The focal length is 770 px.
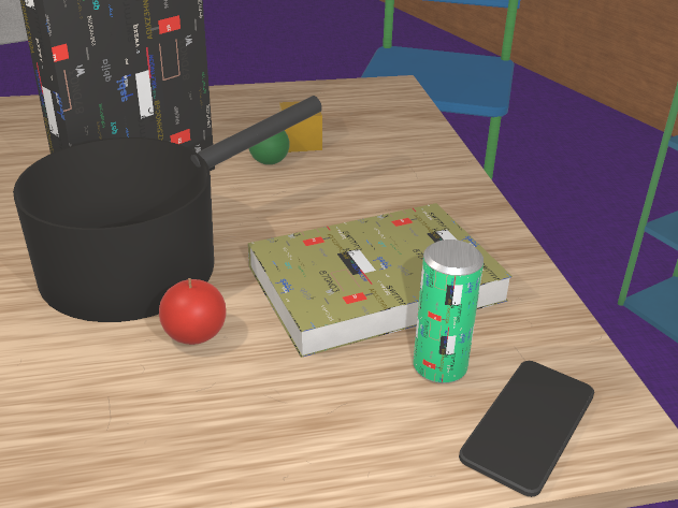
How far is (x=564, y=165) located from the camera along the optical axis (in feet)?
9.270

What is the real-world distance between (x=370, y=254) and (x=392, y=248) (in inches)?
1.11

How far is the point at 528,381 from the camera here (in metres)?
0.731

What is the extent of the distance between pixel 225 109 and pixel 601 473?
0.832m

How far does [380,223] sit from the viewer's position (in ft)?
2.981

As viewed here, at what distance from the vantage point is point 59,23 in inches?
32.39

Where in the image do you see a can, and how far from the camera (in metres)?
(447, 309), 0.684 metres

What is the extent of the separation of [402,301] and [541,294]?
17.3 centimetres

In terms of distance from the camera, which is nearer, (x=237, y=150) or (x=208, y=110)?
(x=237, y=150)

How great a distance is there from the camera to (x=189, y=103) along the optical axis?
0.998m

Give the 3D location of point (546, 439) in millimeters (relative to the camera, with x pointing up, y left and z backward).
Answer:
(-160, -179, -673)

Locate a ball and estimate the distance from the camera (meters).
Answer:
(271, 149), 1.057 meters

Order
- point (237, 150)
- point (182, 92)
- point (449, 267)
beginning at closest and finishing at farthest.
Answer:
point (449, 267) < point (237, 150) < point (182, 92)

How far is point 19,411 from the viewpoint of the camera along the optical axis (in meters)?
0.698

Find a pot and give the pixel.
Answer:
(121, 197)

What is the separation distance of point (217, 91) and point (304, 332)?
2.232ft

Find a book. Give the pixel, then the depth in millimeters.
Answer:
(359,276), 821 millimeters

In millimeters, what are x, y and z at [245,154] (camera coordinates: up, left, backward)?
(145, 135, -1120)

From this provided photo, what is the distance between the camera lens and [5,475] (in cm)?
64.1

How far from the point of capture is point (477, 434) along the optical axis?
0.676 metres
